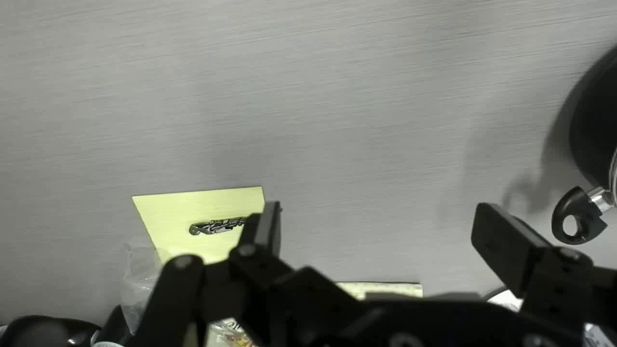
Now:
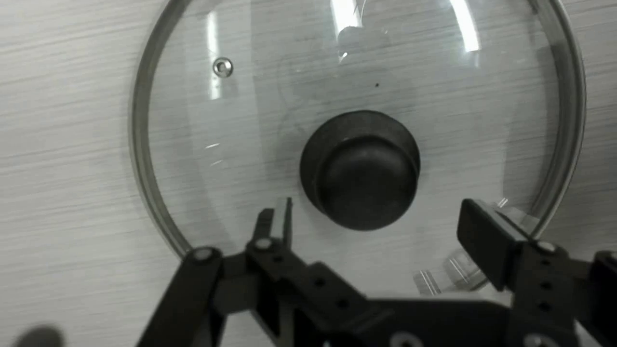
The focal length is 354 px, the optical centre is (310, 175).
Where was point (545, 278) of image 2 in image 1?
on the gripper
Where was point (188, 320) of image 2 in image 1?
on the gripper
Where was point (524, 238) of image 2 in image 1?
on the gripper
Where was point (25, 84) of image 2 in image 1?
[276, 54]
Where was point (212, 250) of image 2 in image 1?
on the gripper
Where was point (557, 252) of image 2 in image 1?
on the gripper
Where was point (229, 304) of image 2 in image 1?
on the gripper
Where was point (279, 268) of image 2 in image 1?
on the gripper
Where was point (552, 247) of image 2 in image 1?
on the gripper
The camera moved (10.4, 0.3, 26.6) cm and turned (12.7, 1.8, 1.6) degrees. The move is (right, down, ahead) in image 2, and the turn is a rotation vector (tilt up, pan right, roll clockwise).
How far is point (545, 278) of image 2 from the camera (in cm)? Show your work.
Match in image 1: it moves with the camera, so can't triangulate
Depth by eye ≈ 9.7 cm
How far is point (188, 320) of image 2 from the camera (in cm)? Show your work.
Match in image 1: it moves with the camera, so can't triangulate
Depth by eye ≈ 8.6 cm
